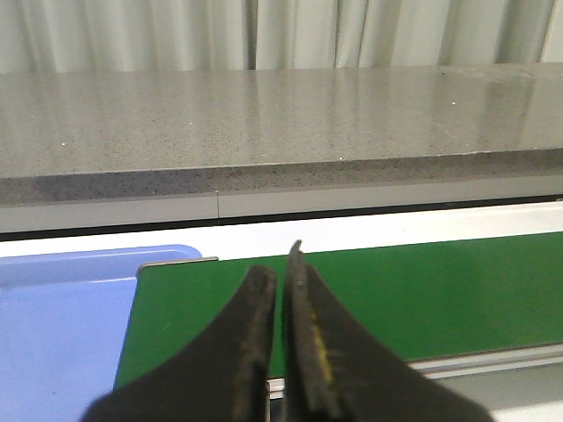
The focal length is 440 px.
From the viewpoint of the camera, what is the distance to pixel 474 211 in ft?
2.20

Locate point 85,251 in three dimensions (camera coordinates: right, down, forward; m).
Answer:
(-0.229, 0.047, 0.521)

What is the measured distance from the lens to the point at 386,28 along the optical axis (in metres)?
1.07

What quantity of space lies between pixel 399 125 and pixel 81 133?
0.51 metres

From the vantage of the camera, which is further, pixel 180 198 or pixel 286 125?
pixel 286 125

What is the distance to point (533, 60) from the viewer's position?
1167mm

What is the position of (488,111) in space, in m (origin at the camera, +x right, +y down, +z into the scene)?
(0.379, -0.182, 0.803)

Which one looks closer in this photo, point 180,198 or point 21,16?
point 180,198

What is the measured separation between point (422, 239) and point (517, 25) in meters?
0.85

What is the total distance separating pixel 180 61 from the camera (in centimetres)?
100.0

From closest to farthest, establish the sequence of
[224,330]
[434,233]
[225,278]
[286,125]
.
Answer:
[224,330] < [225,278] < [434,233] < [286,125]

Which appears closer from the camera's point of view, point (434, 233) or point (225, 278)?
point (225, 278)

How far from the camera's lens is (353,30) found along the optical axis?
103.6 centimetres

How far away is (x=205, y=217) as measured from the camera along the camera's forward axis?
63.0 centimetres

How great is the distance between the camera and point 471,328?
1.198 ft

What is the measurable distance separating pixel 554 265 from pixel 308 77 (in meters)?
0.72

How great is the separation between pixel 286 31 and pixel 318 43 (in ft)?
0.27

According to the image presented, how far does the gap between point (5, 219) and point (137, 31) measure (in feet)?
1.90

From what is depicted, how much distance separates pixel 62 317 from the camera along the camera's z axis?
46.8 cm

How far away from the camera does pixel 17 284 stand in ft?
1.66

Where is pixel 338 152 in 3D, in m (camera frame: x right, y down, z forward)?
(0.081, -0.084, 0.627)

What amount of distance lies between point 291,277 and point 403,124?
68.3cm

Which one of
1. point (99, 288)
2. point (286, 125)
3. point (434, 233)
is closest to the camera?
point (99, 288)
